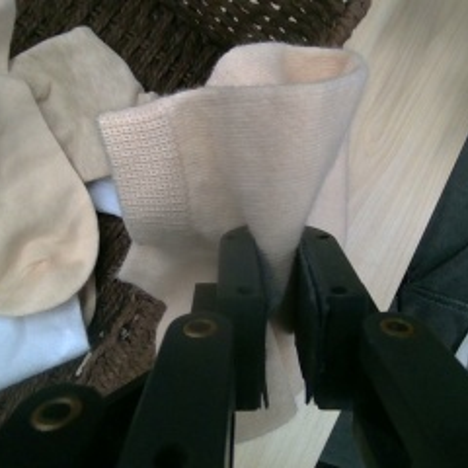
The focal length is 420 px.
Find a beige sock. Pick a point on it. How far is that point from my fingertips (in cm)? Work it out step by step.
Where the fingertips would meet: at (272, 258), depth: about 11.2 cm
Beige sock: at (223, 151), depth: about 8.9 cm
Forward = object depth - fingertip depth = 8.9 - 11.2 = -2.3 cm
Right of the fingertips: about -1.3 cm
Down from the fingertips: about -2.4 cm
Distance = sqrt(forward^2 + right^2 + down^2) = sqrt((-2.3)^2 + (-1.3)^2 + (-2.4)^2) = 3.6 cm
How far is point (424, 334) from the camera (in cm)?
6.6
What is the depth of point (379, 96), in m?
0.326
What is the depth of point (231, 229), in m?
0.100
